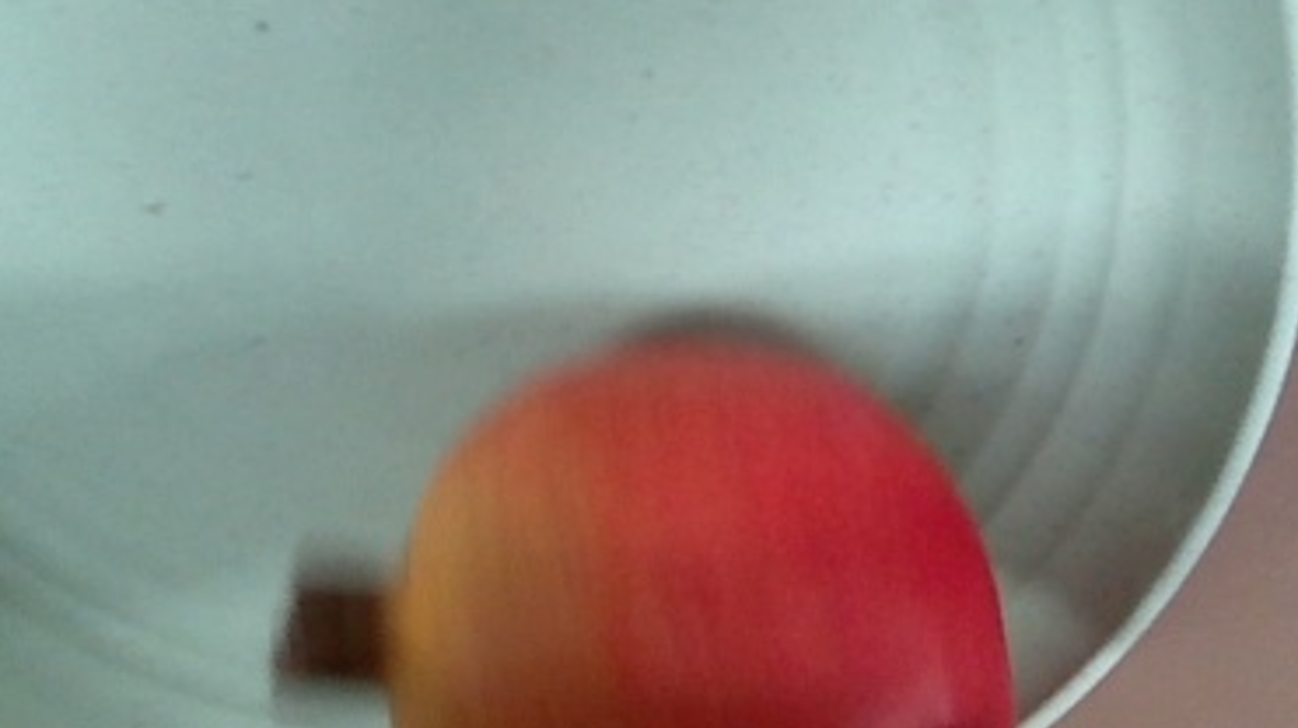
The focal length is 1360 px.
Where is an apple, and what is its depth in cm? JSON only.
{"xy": [697, 684], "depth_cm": 13.8}
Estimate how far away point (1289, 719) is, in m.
0.22
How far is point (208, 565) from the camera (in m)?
0.21
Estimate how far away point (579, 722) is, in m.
0.14
